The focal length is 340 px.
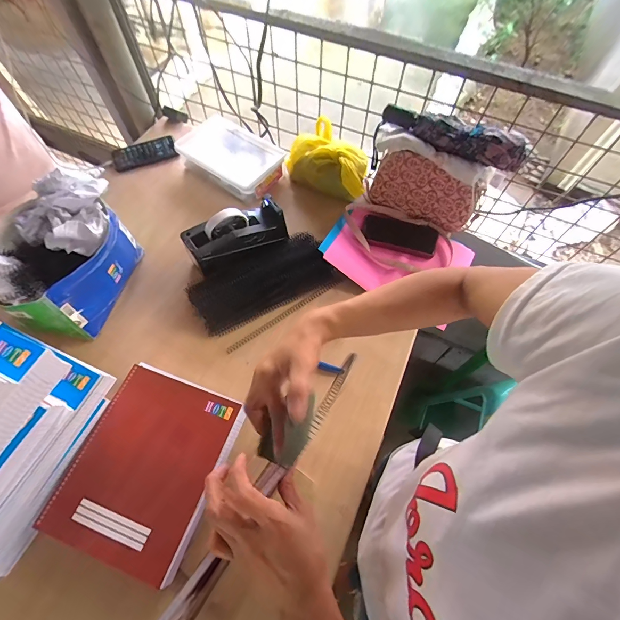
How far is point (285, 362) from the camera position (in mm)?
345

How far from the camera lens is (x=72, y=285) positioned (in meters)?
0.549

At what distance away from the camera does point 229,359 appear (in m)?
0.622

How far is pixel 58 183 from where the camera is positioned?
576 mm

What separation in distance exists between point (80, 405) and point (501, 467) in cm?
51.7

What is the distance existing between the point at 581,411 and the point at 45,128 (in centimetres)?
170.9

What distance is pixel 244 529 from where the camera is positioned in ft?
0.952

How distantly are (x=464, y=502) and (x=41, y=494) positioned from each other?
1.836 ft

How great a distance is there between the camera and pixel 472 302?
400 millimetres

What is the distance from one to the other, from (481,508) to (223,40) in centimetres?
93.5

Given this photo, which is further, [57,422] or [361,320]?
[57,422]

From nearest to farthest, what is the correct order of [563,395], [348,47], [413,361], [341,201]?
[563,395], [348,47], [341,201], [413,361]

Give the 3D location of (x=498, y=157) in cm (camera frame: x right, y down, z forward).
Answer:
(35.4, -28.6, 63.2)

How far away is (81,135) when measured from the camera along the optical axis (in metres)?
1.208

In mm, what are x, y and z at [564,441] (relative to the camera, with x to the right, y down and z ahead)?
(151, 78, 200)

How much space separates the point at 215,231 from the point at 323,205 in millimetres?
312

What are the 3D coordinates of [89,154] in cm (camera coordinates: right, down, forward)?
(-84.2, -59.6, 128.9)

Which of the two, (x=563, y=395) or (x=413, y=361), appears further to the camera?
(x=413, y=361)

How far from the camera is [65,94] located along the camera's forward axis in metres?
1.043

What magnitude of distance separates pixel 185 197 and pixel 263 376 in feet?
2.091

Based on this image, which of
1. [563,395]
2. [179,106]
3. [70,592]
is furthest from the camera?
[179,106]

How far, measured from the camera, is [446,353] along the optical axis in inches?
52.85

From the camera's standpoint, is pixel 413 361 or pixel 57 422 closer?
pixel 57 422
